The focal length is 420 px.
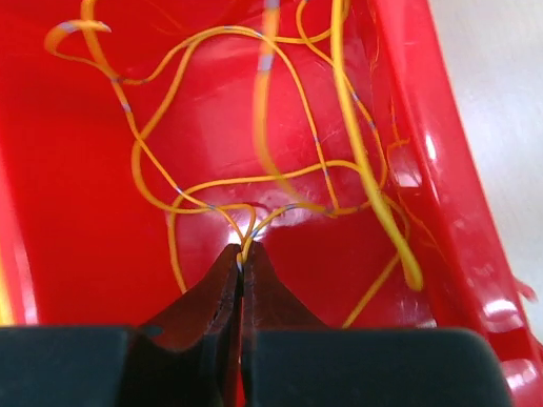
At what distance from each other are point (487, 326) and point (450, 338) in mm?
55

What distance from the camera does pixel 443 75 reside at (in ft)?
0.262

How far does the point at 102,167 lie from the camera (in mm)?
148

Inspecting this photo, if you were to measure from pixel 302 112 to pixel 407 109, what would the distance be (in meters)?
0.081

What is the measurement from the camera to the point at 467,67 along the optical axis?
14.6cm

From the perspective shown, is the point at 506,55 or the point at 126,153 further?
the point at 126,153

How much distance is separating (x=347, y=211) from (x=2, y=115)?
0.117m

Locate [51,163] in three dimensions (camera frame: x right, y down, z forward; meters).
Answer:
(-0.068, -0.012, 0.125)

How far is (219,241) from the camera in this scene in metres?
0.172

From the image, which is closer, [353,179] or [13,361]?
[13,361]

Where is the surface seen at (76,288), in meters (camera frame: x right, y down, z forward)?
(-0.059, 0.026, 0.123)

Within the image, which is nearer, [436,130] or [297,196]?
[436,130]

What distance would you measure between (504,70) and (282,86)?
7.8 cm

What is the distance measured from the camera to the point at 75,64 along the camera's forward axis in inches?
5.73

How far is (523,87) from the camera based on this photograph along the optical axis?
0.466 ft

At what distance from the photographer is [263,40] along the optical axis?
0.163 metres

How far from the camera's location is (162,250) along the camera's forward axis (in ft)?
0.561
